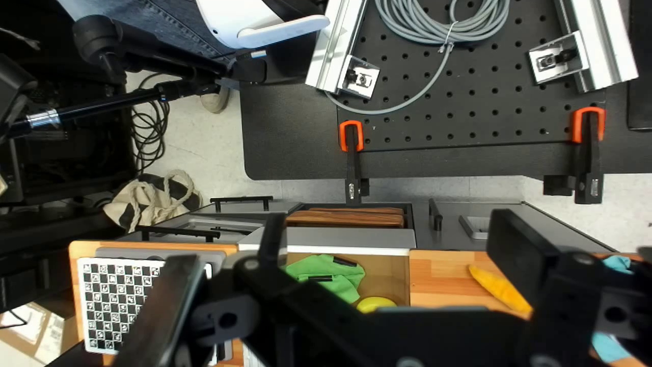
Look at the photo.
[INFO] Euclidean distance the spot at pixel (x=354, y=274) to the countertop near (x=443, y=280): 192 mm.
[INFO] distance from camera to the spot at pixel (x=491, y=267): 630 mm.
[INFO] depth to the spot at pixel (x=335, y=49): 465 mm.
